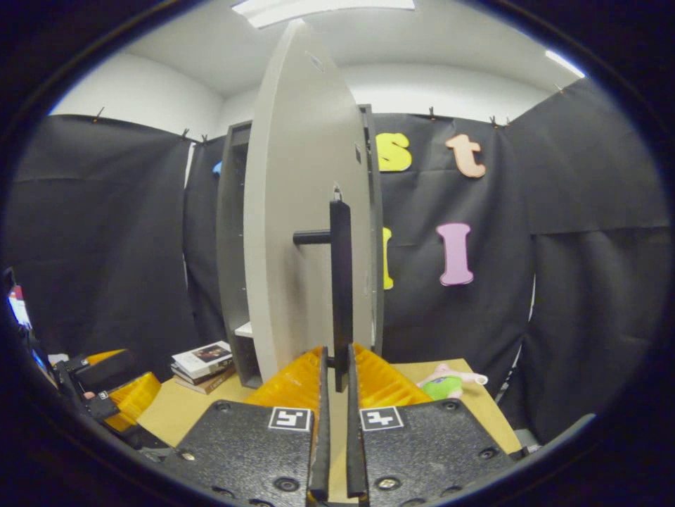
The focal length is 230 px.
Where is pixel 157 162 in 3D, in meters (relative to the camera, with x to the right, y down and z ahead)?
(-0.851, -0.499, 0.725)

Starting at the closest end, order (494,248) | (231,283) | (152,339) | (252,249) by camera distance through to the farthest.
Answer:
(252,249) < (231,283) < (152,339) < (494,248)

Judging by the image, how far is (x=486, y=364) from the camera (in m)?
0.743

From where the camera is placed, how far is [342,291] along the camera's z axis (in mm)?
119

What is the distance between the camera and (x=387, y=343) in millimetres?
868

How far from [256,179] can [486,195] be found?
98.3 centimetres

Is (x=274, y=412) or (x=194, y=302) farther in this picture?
(x=194, y=302)

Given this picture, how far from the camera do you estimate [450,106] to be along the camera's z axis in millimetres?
852

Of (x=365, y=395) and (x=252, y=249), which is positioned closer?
(x=365, y=395)

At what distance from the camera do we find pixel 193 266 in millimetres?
957

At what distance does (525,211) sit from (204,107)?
217.0 cm

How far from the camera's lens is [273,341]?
0.106 metres

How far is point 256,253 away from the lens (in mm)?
106

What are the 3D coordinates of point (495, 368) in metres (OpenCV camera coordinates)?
(0.741, 0.600, 0.726)

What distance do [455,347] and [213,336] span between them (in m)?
1.157

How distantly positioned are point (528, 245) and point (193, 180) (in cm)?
163.9

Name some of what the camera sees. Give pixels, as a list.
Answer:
- swung-open cabinet door (297, 212)

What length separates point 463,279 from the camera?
0.792 m
